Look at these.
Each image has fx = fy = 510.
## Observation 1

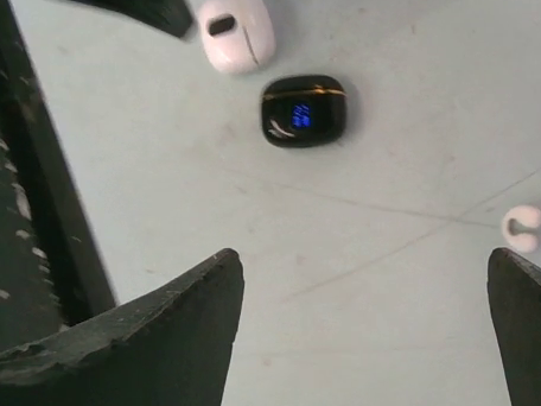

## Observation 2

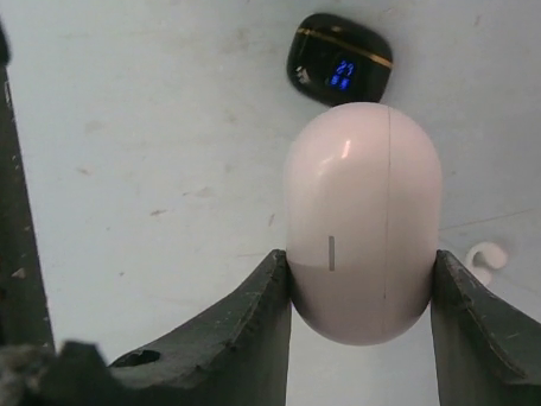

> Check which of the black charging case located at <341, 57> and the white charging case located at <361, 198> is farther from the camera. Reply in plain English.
The black charging case is deeper.
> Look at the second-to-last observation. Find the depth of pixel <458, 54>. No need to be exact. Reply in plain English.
Around 31 centimeters.
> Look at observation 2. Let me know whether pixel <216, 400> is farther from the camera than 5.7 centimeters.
yep
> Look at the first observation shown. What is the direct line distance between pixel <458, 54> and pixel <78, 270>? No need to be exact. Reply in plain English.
Close to 28 centimeters.
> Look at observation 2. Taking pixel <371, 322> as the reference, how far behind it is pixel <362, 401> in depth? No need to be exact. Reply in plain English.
Depth difference is 18 centimeters.
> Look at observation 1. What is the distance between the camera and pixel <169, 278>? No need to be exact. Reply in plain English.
Looks like 33 centimeters.
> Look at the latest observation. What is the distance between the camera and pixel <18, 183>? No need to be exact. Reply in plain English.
That's 27 centimeters.
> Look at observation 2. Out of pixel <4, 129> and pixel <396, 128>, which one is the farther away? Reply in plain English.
I think pixel <4, 129>.
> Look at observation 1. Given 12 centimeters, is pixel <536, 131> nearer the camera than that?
nope
